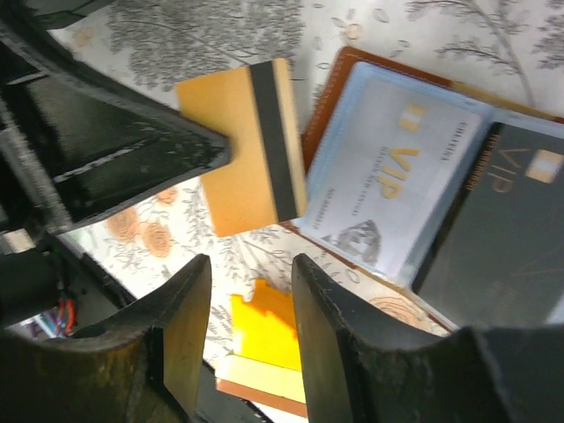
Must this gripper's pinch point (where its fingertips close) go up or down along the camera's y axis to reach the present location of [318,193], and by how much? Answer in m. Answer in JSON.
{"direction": "up", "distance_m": 0.030}

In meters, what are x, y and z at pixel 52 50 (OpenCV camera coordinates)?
(-0.091, -0.064, 0.144)

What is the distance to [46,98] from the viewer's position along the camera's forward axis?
5.64 inches

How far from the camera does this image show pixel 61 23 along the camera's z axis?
0.265 metres

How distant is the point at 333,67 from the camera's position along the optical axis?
20.0 centimetres

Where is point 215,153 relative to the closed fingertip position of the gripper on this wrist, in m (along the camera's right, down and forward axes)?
(-0.020, -0.047, 0.031)

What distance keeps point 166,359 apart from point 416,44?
176mm

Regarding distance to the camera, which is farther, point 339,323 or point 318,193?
point 318,193

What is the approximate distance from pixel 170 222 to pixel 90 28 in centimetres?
15.9

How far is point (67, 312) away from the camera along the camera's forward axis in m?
0.338

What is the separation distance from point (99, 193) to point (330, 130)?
11.8cm

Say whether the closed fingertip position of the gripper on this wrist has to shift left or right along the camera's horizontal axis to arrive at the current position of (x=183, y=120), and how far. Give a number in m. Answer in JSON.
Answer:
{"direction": "left", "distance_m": 0.032}

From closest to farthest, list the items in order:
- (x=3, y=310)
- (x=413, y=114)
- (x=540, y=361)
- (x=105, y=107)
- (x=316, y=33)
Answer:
1. (x=540, y=361)
2. (x=105, y=107)
3. (x=413, y=114)
4. (x=316, y=33)
5. (x=3, y=310)

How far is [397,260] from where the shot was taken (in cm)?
19.5

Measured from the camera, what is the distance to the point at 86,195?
0.164m

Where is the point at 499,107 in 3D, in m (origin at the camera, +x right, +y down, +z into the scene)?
(0.092, -0.044, 0.169)

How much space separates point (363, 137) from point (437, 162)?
0.036 metres

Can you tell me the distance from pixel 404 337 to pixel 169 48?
0.240m

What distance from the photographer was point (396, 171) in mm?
187

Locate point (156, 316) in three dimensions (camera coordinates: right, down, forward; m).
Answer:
(-0.028, 0.023, 0.083)

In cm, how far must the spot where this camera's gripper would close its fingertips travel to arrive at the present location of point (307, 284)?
4.4

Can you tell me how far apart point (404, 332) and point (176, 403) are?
5.2 cm

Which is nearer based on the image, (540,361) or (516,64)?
(540,361)

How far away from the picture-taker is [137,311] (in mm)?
86

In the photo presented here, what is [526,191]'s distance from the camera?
156 millimetres

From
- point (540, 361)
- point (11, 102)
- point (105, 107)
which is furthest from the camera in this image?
point (105, 107)

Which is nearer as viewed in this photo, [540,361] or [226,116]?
[540,361]
